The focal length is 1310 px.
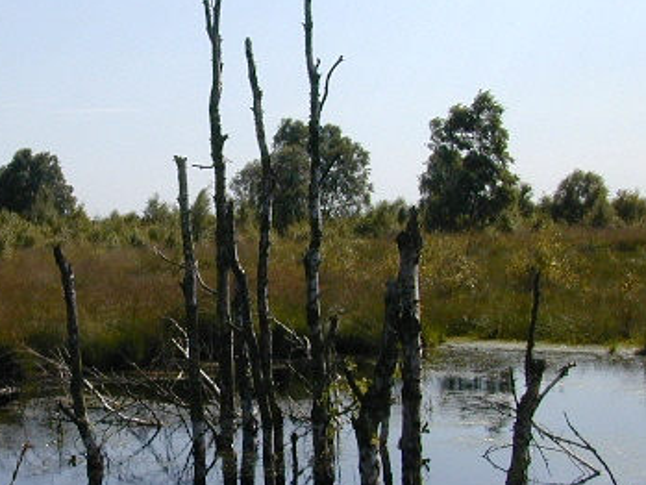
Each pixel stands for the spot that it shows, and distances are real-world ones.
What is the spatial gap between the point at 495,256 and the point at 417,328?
2021 centimetres

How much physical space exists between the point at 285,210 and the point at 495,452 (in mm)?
24731

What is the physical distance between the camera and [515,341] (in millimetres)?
20553

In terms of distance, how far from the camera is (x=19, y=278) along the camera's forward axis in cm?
2030

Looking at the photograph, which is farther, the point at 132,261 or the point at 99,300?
the point at 132,261

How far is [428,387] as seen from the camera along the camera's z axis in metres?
15.9

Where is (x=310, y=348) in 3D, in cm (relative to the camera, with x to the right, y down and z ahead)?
(-10, 83, 1019)

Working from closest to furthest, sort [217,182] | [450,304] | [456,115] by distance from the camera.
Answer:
[217,182], [450,304], [456,115]

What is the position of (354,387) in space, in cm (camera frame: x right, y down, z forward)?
(19, 87, 784)

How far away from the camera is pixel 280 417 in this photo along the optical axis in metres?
10.3

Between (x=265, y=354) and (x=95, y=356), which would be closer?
(x=265, y=354)

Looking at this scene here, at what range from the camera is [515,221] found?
37.0 metres

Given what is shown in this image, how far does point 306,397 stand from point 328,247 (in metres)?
13.4

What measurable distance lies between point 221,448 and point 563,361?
8606mm

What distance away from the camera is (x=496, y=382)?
16313 millimetres

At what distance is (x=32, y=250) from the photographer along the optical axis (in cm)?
2769

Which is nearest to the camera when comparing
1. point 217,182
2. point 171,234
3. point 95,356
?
point 217,182

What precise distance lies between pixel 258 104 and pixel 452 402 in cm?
576

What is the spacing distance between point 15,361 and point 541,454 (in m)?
7.00

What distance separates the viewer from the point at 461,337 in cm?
2112

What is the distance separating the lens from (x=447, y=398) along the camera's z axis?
1489 cm

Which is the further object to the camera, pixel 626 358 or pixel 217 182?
pixel 626 358

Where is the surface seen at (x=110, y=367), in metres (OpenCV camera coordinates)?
(-2.67, 1.57, 16.32)
